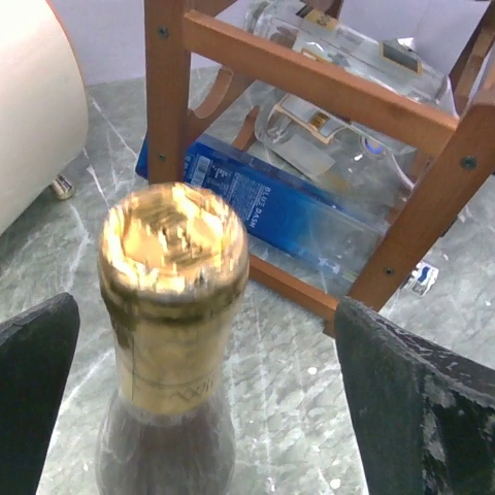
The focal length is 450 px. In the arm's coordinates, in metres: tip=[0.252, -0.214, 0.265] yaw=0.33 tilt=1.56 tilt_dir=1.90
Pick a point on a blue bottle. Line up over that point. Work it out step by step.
Blue bottle: pixel (272, 211)
Where the gripper would land: (169, 472)
Gap right in the picture ≈ 0.075 m
Gap up in the picture ≈ 0.211 m
Picture right, in the arm's axes = (cos(yaw), sin(yaw)) = (cos(0.33), sin(0.33)) = (0.946, 0.324)
Picture up, in the arm's axes = (-sin(yaw), cos(yaw)) = (-0.324, 0.946)
Move = gap right * picture right + gap up * picture up = 0.075 * (0.946, 0.324) + 0.211 * (-0.324, 0.946) = (0.003, 0.224) m
Target = tip + move = (0.252, -0.214) + (0.003, 0.224) = (0.255, 0.010) m
Distance to move = sqrt(0.003^2 + 0.224^2) = 0.224 m
Lined up before the move (within 0.02 m)? 0.224 >= 0.02, so no
